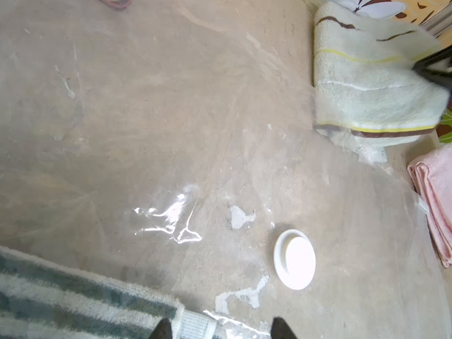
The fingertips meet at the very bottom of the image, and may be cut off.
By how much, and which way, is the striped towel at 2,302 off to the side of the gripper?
107mm left, more or less.

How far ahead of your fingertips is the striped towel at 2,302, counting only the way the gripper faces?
That'd be 17mm.

